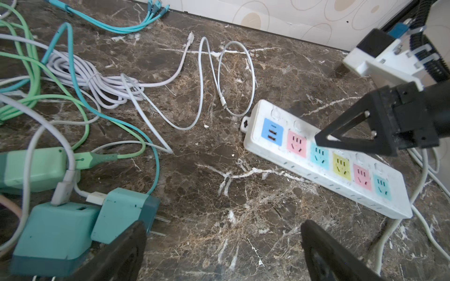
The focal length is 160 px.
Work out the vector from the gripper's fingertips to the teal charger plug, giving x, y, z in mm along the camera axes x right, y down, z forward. (-89, 10, 46)
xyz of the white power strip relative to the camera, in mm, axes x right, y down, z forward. (152, 36, 237)
